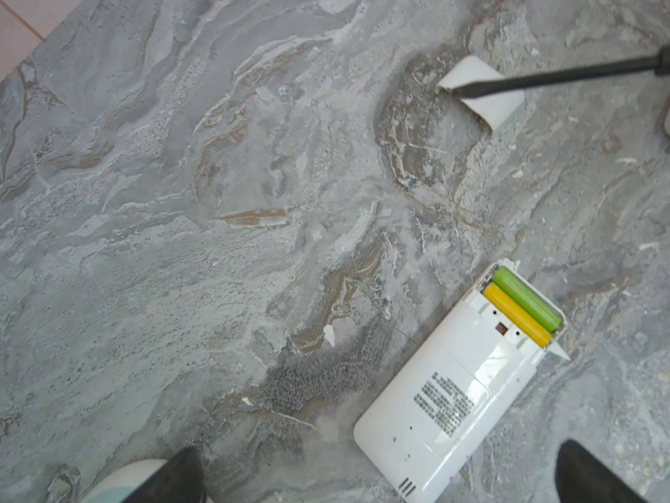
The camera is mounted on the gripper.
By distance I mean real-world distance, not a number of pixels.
line length the point at 85,445 to the point at 496,63: 14.4 in
line length the point at 375,145 to the point at 248,326: 5.7 in
line length the point at 605,357 to the point at 557,482: 5.4 in
estimated depth of the point at 248,326: 9.4 in
the point at 375,145 camera distance: 10.1 in
farther object (the point at 605,357 | the point at 557,482): The point at 605,357
